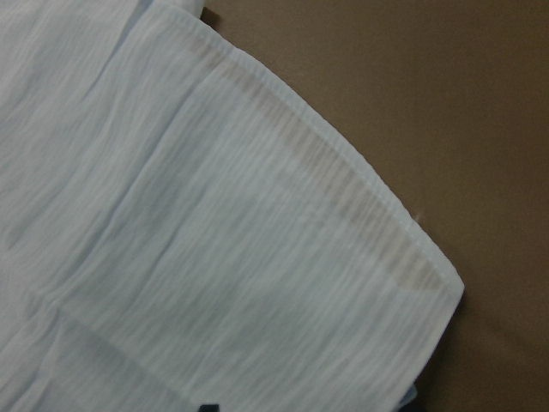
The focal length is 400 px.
Taking depth into account, what's the distance between pixel [416, 208] and pixel [533, 89]? Give it in centimeters.
Answer:
The direct distance between pixel [416, 208] and pixel [533, 89] works out to 7.0 cm.
At what distance from the camera does pixel [292, 250] appear? Give it in centimeters.
Answer:
The camera depth at pixel [292, 250] is 17.2 cm.
i need the depth for pixel [459, 64]
Give it in centimeters.
Answer:
The depth of pixel [459, 64] is 17.6 cm.
What's the camera's distance to pixel [533, 89]? Give it in centimeters.
Answer:
Pixel [533, 89] appears at a camera distance of 16.6 cm.
How far does pixel [168, 227] lie from the point of view of this shot? Give it in centimeters.
Answer:
Pixel [168, 227] is at a depth of 18.9 cm.
Depth to pixel [416, 208], please. Give it in centimeters.
Answer:
The distance between the lens and pixel [416, 208] is 16.5 cm.
